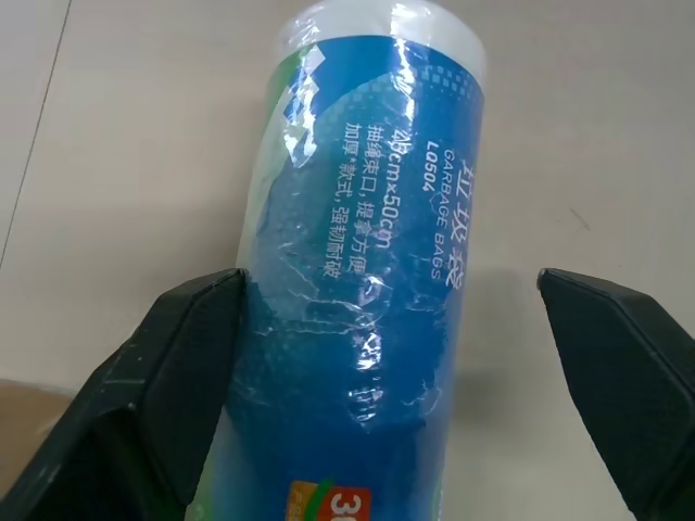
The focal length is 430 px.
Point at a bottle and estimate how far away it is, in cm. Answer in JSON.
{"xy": [369, 270], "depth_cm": 8.0}
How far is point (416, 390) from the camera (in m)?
0.080
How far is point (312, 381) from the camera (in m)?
0.077
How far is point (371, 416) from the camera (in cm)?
7.6
